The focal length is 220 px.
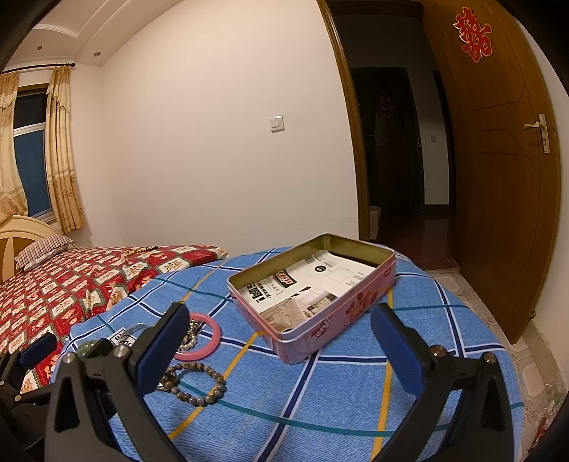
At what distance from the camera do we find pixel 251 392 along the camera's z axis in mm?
172

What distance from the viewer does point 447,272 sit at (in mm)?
1240

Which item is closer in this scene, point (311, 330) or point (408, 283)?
point (311, 330)

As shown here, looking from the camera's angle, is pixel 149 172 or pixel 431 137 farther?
pixel 431 137

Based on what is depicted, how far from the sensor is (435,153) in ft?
7.214

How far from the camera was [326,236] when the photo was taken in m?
0.388

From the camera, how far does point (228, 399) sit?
6.48 inches

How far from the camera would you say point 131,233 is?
1923 mm

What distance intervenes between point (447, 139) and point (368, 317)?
3193 millimetres

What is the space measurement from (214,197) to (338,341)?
4.832 feet

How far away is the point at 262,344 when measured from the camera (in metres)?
0.236

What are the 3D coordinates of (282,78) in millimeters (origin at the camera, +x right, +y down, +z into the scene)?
(25, -1037, 1087)

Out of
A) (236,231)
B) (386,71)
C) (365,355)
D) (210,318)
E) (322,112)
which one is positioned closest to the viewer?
(365,355)

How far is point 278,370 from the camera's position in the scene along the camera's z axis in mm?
195

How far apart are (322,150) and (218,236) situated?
0.982 metres

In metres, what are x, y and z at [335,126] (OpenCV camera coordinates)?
(0.342, -0.692, 1.139)

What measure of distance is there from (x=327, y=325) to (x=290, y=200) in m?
1.234
